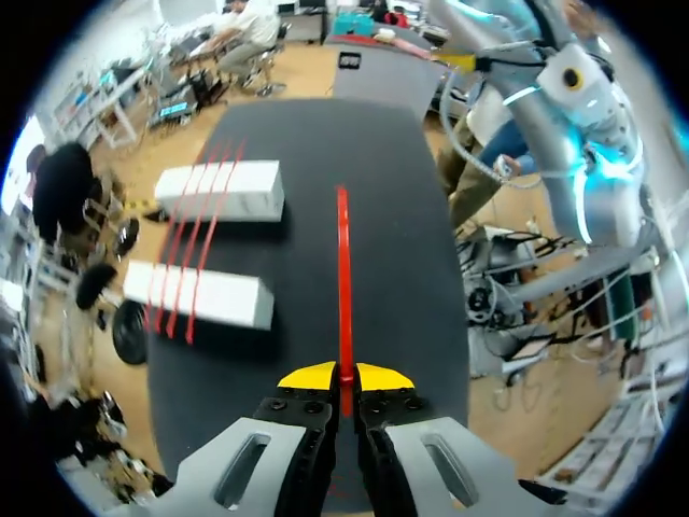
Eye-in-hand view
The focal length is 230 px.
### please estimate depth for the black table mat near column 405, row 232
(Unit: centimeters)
around 48.6 cm

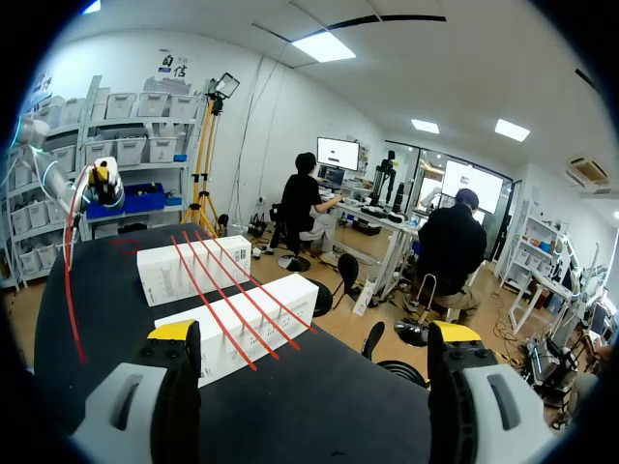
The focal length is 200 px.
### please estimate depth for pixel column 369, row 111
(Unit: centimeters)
around 397.6 cm

